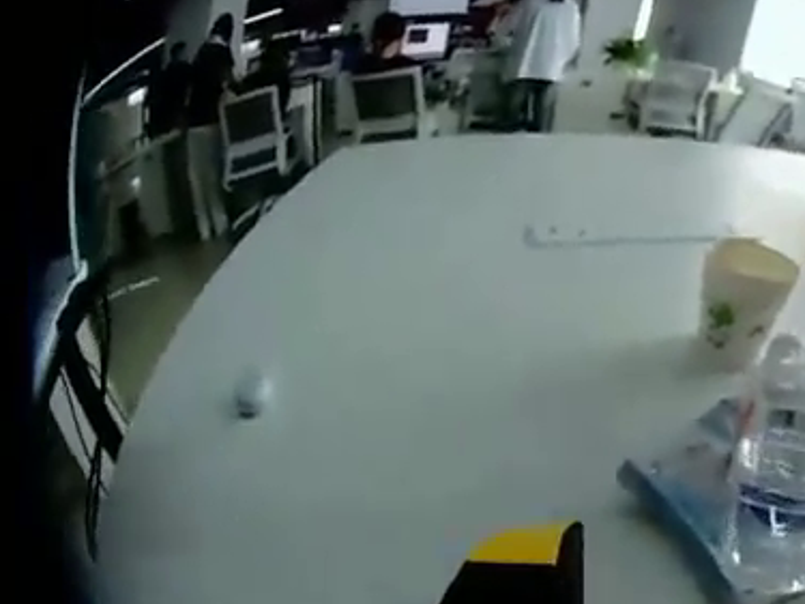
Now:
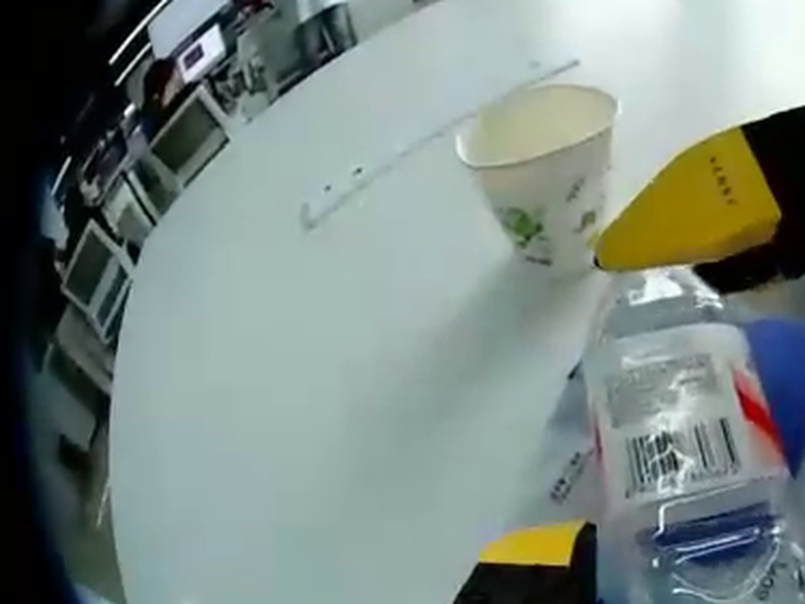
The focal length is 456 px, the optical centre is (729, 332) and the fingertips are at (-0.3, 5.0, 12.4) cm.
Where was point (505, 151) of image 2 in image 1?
[731, 263]
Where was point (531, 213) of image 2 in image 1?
[732, 309]
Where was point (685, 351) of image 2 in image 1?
out of view
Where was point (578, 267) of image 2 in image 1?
[739, 358]
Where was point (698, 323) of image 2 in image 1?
out of view
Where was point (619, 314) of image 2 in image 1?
[776, 369]
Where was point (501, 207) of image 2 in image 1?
[712, 297]
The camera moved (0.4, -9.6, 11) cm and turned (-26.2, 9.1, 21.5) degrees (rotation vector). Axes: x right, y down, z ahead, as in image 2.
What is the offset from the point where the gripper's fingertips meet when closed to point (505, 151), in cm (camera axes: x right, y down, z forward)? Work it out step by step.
Match in image 1: (731, 263)
Lens distortion: too large to triangulate
Depth by eye ≈ 18.1 cm
Right of the camera ≈ -10.4 cm
Down from the camera ≈ -8.4 cm
Offset = (right, down, depth) − fingertips = (-10.4, -8.4, 18.1) − (-0.3, 5.0, 12.4) = (-10.1, -13.4, 5.7) cm
Would the fingertips close on that exact spot? no
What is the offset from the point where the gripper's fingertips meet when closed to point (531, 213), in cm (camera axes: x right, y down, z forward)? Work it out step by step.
Match in image 1: (732, 309)
Lens distortion: too large to triangulate
Depth by eye ≈ 17.7 cm
Right of the camera ≈ -8.5 cm
Down from the camera ≈ -5.1 cm
Offset = (right, down, depth) − fingertips = (-8.5, -5.1, 17.7) − (-0.3, 5.0, 12.4) = (-8.2, -10.1, 5.3) cm
Would the fingertips close on that exact spot? no
